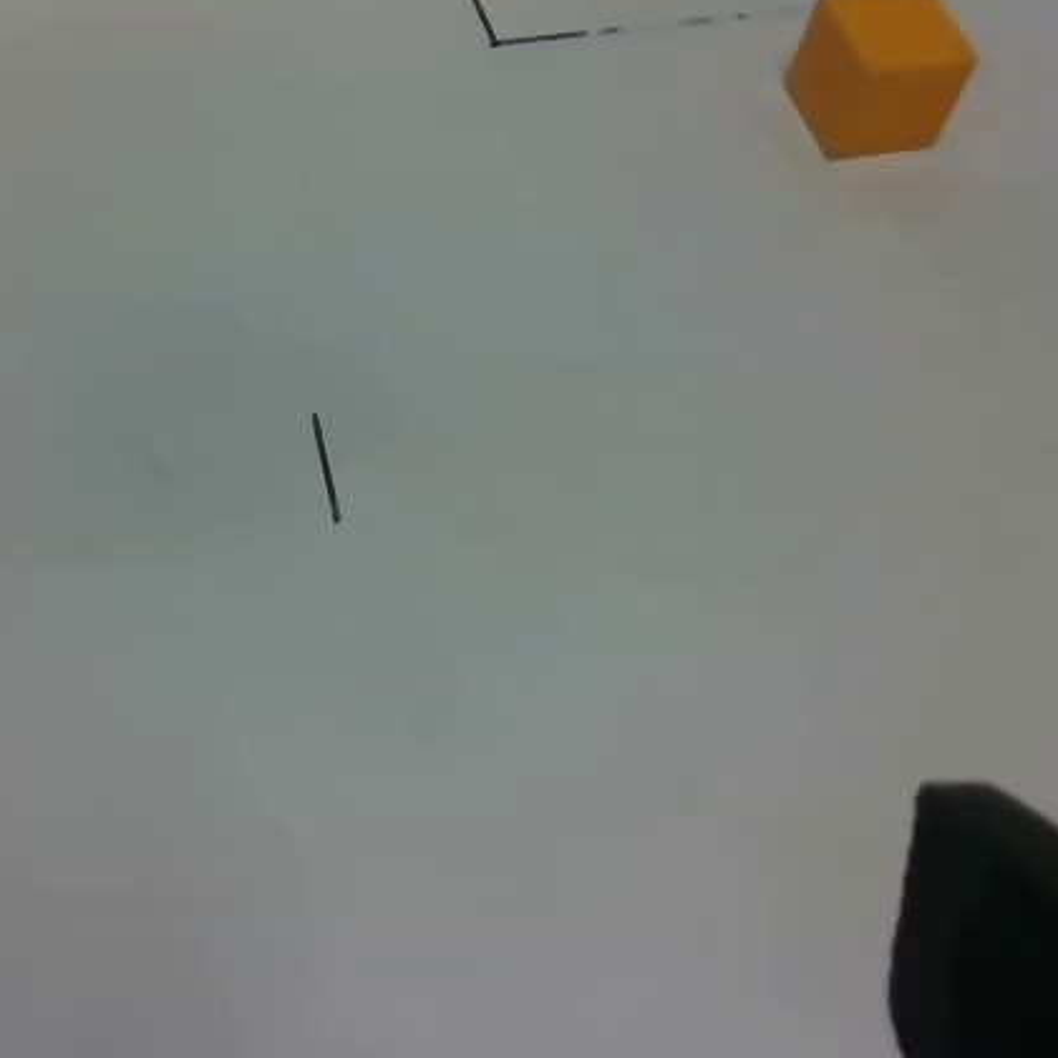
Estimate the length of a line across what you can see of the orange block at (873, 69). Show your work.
Actual span: about 6.3 cm
Opposite edges: (786, 80), (976, 58)
Span in the image = sqrt((976 - 786)^2 + (80 - 58)^2) = 191 px
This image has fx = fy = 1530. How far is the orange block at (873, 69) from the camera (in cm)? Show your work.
Distance = focal length * actual span / span in the image = 1530 * 6.3 / 191 = 50.5 cm
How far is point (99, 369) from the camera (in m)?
0.450
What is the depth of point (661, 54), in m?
0.546
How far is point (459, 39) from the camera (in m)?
0.544
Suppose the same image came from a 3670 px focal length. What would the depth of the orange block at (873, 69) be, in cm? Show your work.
Distance = focal length * actual span / span in the image = 3670 * 6.3 / 191 = 121.1 cm
